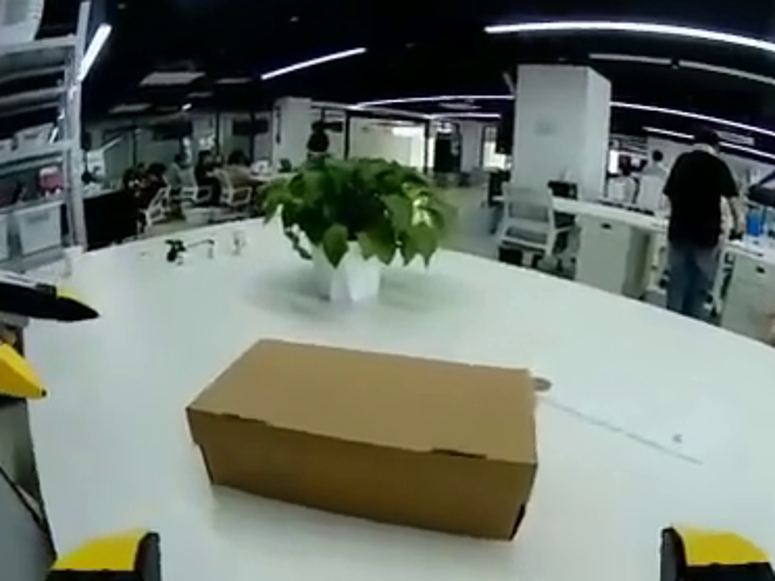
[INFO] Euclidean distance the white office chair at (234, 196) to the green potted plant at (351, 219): 523.8cm.
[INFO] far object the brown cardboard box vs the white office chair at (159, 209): The white office chair.
